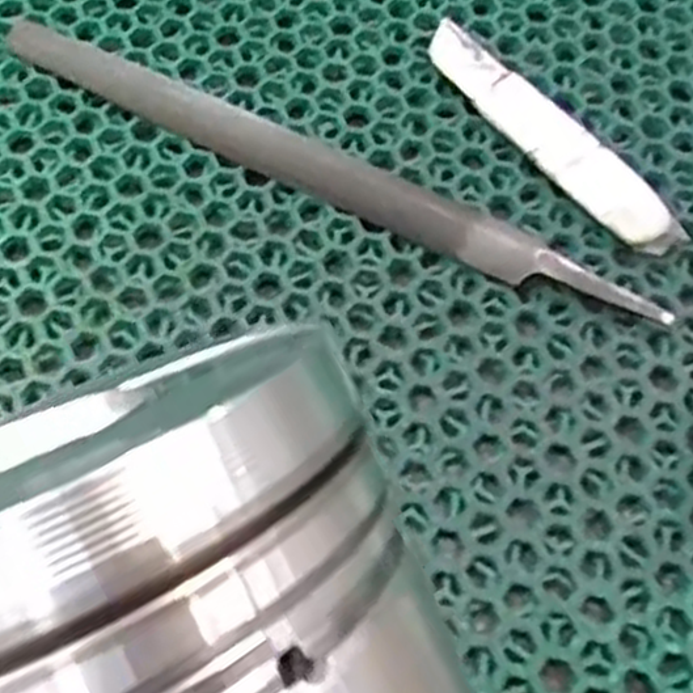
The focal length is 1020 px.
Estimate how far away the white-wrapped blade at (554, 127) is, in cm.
35.0
